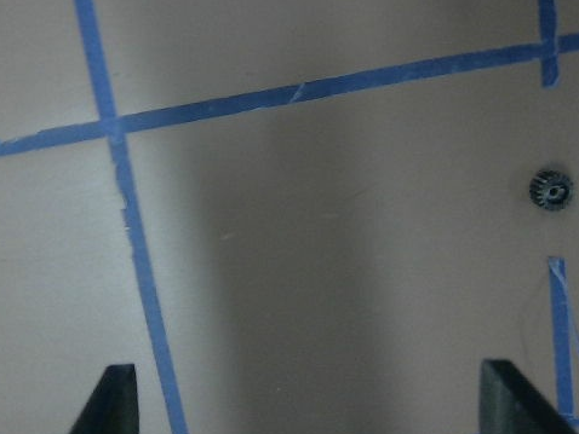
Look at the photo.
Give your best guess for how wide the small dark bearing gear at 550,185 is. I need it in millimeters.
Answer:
25 millimeters wide.
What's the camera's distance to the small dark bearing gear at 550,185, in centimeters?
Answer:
I'd say 30.0 centimeters.
